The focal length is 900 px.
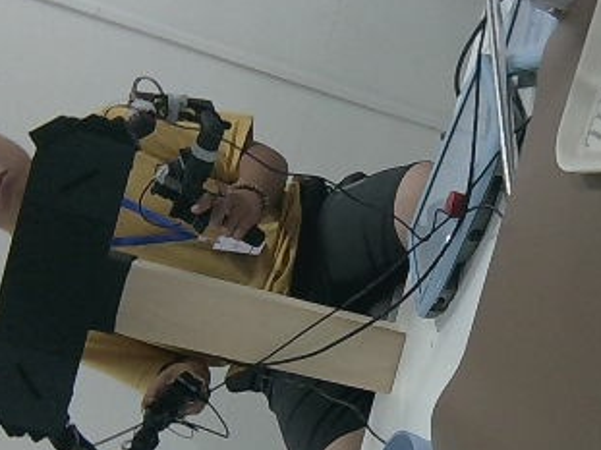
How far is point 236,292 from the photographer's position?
1260 mm

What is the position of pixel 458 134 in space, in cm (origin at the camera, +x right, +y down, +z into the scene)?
(20.7, -11.9, 117.2)

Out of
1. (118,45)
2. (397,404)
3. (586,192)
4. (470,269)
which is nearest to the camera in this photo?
(586,192)

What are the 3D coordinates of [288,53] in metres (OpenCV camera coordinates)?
(-0.027, -0.467, 2.521)

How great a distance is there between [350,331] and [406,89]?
1417 millimetres

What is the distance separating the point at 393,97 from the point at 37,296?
5.014 ft

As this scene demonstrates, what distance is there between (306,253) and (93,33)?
3.674 ft

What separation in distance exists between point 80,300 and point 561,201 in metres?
0.811

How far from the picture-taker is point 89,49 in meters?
2.468

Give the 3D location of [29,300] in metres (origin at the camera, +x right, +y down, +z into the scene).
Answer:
(-0.347, 0.100, 1.223)

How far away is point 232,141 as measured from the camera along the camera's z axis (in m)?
1.718

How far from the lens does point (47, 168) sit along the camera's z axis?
3.995ft

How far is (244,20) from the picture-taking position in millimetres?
2506

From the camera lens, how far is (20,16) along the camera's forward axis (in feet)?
8.029

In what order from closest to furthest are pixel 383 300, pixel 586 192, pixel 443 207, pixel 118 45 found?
pixel 586 192 < pixel 443 207 < pixel 383 300 < pixel 118 45

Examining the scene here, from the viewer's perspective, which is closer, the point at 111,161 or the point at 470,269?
the point at 470,269

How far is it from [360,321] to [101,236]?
14.39 inches

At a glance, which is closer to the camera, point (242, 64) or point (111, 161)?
point (111, 161)

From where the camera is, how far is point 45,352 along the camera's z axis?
123.3 cm

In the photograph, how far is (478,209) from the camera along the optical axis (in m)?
1.010

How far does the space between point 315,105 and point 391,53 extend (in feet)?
0.852

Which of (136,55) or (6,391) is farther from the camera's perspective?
(136,55)

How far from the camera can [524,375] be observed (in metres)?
0.549
